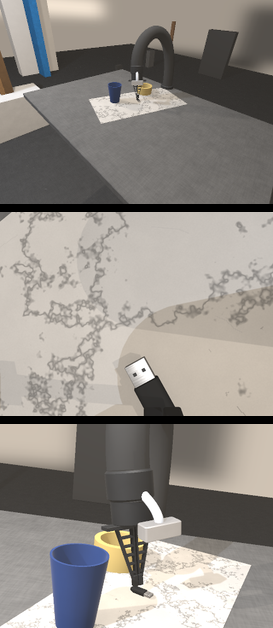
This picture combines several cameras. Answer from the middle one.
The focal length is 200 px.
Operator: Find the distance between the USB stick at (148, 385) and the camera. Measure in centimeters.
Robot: 10.1 centimeters
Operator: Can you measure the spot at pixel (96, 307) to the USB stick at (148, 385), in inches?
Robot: 2.0 inches
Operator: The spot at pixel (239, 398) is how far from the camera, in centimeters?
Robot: 10.3 centimeters
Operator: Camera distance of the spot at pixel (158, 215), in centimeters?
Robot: 11.4 centimeters
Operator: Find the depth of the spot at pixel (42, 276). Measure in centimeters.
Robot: 12.1 centimeters
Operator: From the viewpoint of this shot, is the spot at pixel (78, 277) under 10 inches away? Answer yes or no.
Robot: yes
